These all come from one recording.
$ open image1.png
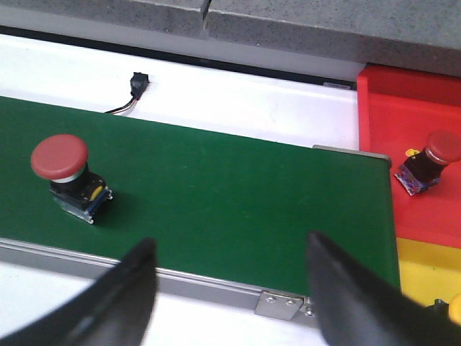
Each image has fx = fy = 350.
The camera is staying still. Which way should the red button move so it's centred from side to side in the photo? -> Right
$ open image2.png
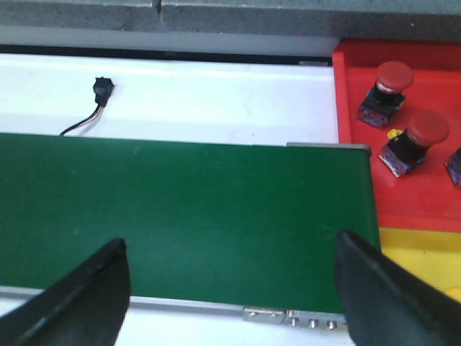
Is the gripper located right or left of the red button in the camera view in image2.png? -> Left
